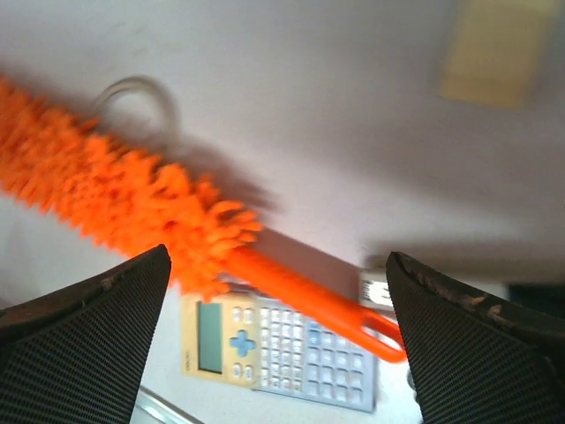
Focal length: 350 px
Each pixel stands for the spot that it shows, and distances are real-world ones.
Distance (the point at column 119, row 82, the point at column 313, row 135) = 0.188 metres.
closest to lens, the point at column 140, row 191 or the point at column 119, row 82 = The point at column 140, row 191.
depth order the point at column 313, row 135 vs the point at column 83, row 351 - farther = The point at column 313, row 135.
